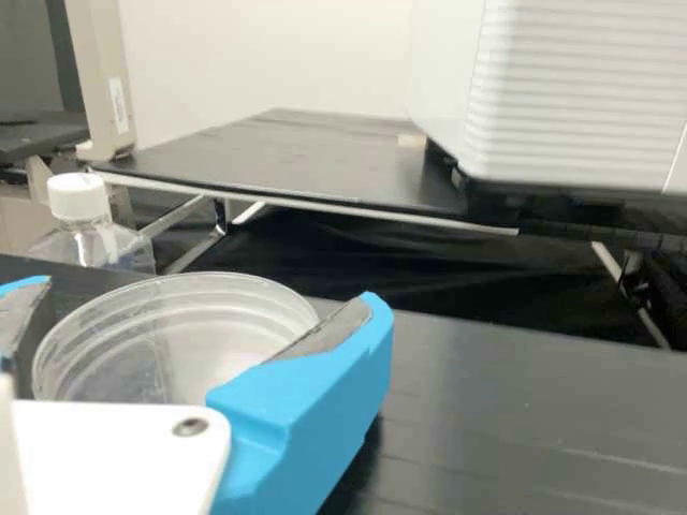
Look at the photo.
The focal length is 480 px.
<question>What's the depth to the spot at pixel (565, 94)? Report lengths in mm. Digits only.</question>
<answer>301</answer>
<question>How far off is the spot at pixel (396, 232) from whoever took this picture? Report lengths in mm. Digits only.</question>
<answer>819</answer>
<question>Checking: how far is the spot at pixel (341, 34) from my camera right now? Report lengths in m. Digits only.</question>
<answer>1.027</answer>
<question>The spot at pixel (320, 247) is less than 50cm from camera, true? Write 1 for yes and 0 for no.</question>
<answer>0</answer>
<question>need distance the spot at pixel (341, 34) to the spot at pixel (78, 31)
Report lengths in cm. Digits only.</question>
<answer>69.8</answer>
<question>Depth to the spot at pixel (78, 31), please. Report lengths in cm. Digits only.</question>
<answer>42.7</answer>
